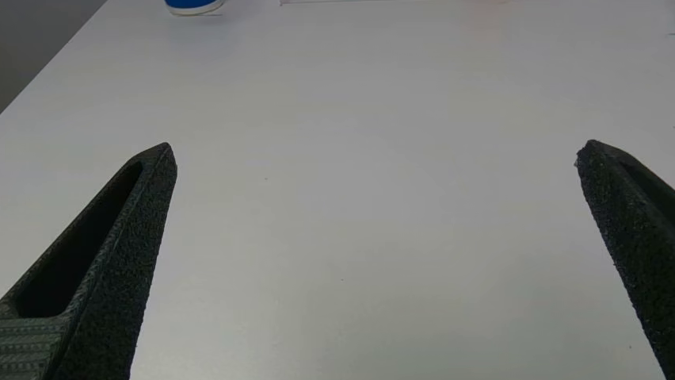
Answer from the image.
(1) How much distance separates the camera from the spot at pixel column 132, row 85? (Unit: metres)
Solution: 0.428 metres
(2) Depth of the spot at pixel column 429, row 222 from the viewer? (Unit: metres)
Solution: 0.294 metres
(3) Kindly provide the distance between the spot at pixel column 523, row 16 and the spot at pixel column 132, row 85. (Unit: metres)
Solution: 0.363 metres
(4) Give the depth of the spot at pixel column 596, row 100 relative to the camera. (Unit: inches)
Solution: 14.6 inches
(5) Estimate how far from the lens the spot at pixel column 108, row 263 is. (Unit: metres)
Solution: 0.085 metres
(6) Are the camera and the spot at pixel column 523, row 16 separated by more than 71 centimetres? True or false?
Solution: False
